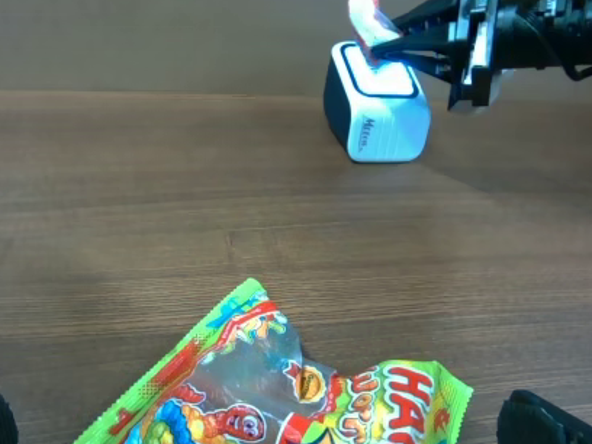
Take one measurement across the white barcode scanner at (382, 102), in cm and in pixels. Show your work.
Real size ≈ 11.0 cm
Edges: (324, 102), (425, 102)
Size in pixels = 425 - 324 = 101 px
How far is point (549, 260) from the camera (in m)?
0.399
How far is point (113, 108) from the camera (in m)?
0.532
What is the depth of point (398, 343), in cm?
31.1
